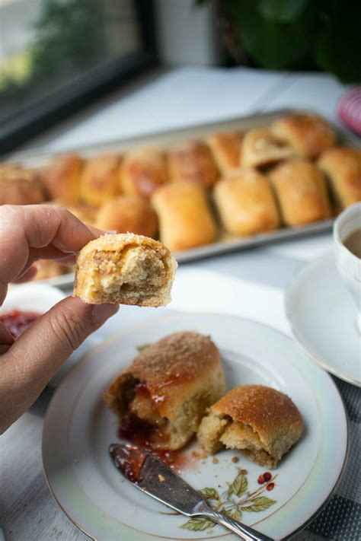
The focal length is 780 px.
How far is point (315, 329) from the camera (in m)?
0.466
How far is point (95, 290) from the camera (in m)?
0.396
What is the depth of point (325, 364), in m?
0.432
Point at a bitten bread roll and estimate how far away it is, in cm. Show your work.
Position in the image: (167, 389)
Edge pixels: (125, 437), (212, 342)
Size in the image = √((212 − 125)² + (437 − 342)²) = 129 px
Actual size ≈ 7.0 cm
Distance from the camera = focal length × actual size / size in the image = 780 × 7.0 / 129 = 42.3 cm
